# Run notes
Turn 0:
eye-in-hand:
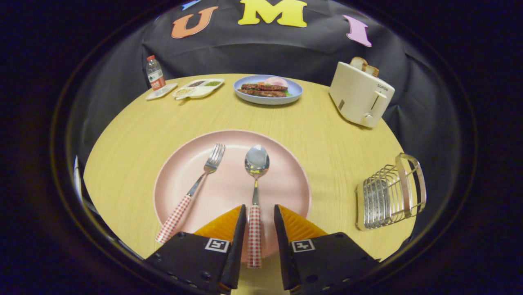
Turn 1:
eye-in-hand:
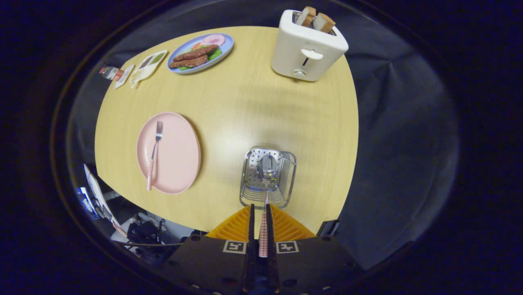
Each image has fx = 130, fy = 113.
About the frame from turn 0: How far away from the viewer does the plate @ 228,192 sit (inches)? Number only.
6.4
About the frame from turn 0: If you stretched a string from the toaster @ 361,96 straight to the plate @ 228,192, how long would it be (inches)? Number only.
14.2
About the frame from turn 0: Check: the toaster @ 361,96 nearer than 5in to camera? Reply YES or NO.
NO
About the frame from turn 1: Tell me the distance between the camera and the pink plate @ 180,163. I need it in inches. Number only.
10.4
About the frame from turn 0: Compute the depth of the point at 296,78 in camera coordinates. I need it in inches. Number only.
22.6
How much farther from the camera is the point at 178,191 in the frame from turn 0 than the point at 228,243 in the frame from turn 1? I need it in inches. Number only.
3.4
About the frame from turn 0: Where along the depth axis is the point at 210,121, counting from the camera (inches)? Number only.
10.6
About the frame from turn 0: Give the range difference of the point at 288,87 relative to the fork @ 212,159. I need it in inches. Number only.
7.8
